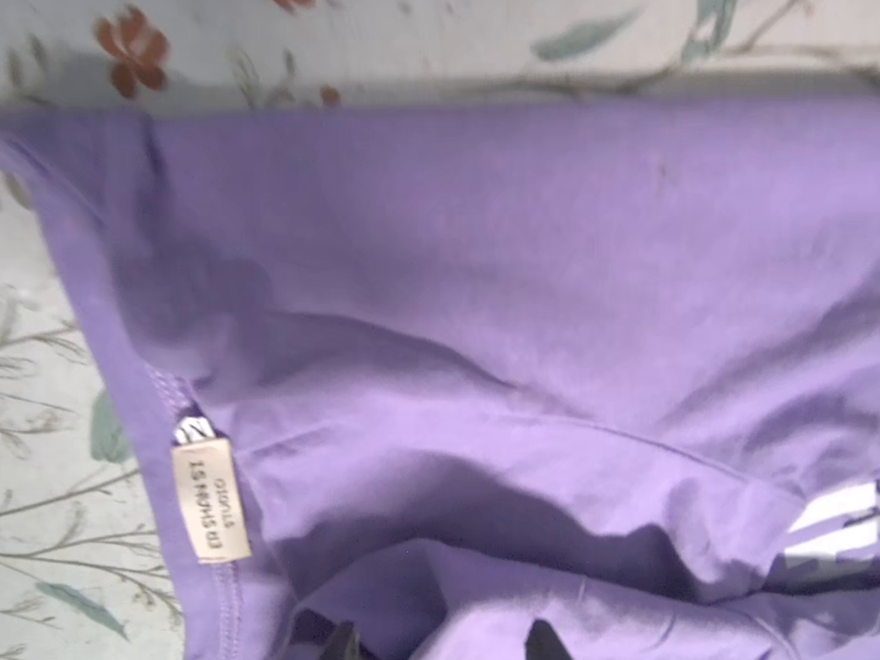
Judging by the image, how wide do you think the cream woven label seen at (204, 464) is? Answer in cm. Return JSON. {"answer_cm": 1.7}
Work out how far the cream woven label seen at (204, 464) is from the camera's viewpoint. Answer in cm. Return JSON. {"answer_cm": 13.9}
